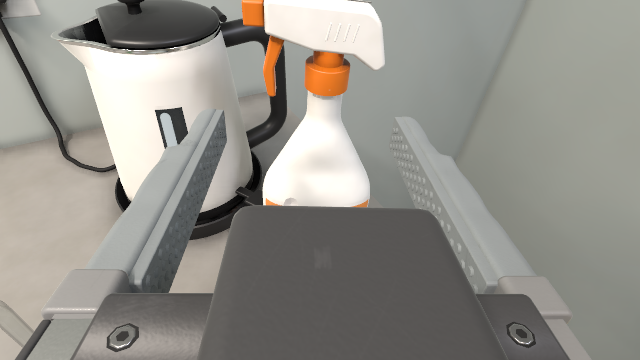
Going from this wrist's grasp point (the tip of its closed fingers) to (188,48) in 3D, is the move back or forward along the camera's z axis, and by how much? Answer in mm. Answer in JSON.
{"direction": "forward", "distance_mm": 123}

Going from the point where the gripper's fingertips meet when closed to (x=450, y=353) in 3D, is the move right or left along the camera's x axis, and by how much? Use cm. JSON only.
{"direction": "right", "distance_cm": 1.8}

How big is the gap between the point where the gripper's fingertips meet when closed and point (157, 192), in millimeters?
83

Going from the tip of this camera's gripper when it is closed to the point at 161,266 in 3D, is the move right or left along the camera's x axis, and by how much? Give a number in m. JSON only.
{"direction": "left", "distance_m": 0.036}

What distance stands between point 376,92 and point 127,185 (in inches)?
24.20

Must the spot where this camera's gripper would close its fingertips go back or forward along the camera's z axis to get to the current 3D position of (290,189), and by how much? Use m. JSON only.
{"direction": "forward", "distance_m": 0.136}

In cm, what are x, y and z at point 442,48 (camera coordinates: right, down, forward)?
(30.8, -33.1, 85.5)

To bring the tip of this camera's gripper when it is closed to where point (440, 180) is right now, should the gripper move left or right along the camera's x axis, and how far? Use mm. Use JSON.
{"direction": "right", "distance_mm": 47}

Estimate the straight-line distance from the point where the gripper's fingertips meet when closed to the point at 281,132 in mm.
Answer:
408

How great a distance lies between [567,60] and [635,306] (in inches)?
26.85

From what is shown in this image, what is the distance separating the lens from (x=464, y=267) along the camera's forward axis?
94mm

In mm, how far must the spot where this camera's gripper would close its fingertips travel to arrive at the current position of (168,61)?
186

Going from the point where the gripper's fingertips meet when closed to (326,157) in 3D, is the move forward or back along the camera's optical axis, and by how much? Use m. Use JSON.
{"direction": "forward", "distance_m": 0.116}

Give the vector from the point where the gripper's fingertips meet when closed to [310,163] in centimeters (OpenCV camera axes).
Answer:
(-0.3, 1.1, 12.0)

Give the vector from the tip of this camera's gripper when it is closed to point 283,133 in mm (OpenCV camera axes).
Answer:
(-56, -52, 398)

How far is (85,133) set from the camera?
529mm

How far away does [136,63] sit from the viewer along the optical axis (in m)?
0.280

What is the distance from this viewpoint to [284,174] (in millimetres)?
299

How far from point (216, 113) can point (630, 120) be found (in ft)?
3.338

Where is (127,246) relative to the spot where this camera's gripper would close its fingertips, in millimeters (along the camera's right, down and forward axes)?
(-43, 41, -83)
